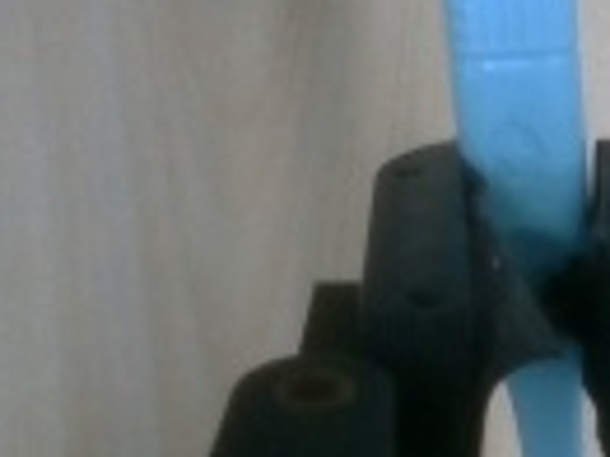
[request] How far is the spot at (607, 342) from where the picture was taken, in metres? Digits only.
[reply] 0.082
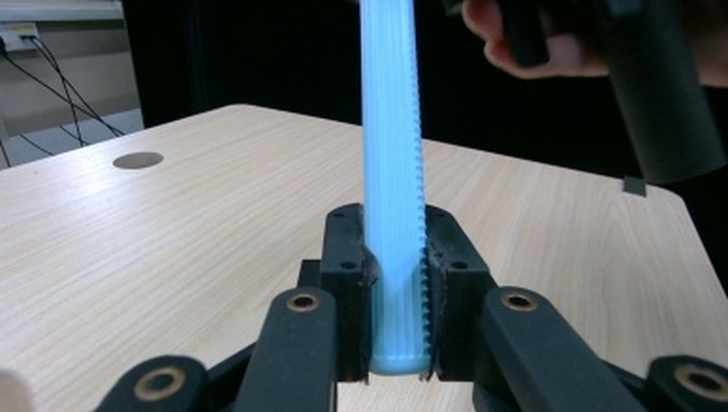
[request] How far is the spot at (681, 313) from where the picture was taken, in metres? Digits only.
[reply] 0.263
